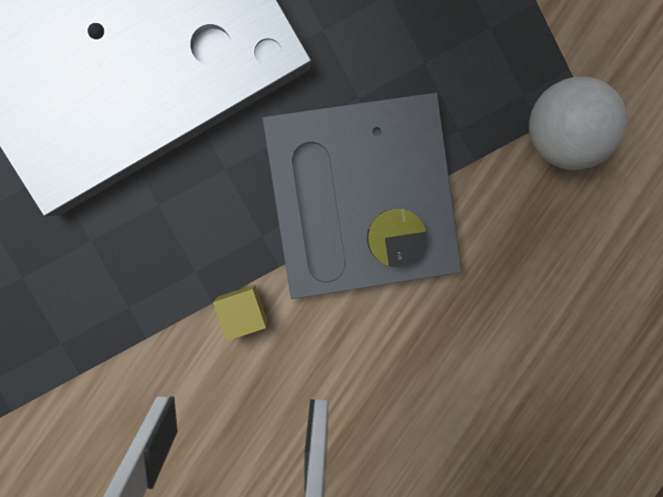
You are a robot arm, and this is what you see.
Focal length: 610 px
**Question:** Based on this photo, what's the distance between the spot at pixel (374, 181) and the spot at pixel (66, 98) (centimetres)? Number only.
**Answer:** 19.4

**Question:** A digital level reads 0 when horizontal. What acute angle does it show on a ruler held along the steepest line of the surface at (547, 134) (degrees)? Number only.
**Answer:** 65

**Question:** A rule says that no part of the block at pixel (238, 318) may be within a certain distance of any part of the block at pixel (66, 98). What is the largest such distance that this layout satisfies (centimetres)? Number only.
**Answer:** 9.7

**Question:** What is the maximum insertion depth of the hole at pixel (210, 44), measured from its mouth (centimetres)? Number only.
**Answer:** 0.9

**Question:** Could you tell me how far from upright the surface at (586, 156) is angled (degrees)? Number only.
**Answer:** 39

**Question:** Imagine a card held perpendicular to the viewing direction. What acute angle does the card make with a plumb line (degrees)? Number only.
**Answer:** 85

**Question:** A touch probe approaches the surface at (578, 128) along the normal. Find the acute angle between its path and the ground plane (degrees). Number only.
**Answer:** 65

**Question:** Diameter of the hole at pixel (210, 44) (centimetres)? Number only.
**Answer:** 2.5

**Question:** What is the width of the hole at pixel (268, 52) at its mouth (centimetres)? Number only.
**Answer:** 1.7

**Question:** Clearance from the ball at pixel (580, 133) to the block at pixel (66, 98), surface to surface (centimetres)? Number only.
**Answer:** 14.1

